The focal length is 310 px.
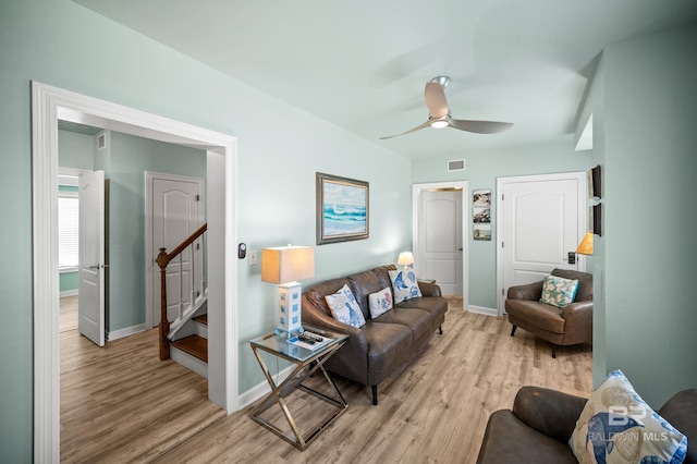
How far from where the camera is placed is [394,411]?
8.01ft

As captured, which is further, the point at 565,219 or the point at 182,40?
the point at 565,219

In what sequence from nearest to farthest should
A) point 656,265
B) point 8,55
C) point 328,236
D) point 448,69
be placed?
point 8,55
point 656,265
point 448,69
point 328,236

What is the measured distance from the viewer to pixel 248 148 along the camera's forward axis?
2535 mm

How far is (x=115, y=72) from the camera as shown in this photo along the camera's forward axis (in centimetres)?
176

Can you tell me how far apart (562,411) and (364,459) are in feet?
3.90

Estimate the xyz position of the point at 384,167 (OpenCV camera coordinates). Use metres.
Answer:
(0.56, -0.99, 4.70)

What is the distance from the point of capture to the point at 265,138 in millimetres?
2686

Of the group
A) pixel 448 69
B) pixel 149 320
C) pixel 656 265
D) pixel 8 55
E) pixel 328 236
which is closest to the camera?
pixel 8 55

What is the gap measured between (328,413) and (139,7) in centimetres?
290

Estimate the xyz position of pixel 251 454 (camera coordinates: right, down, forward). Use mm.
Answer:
(-632, 1444, 1982)

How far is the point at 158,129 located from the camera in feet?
6.35

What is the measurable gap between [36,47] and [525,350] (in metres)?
4.71

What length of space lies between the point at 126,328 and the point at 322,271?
2758 mm

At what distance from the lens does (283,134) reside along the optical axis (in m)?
2.88

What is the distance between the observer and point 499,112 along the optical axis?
315 cm

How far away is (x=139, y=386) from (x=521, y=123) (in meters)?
4.73

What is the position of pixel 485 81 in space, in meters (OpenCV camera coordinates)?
(1.10, -1.21, 2.45)

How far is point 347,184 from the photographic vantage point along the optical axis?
3785 millimetres

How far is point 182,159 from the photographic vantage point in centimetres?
453

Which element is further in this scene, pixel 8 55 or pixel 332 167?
pixel 332 167

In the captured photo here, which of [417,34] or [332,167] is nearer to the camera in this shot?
[417,34]

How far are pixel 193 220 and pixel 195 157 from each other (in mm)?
965
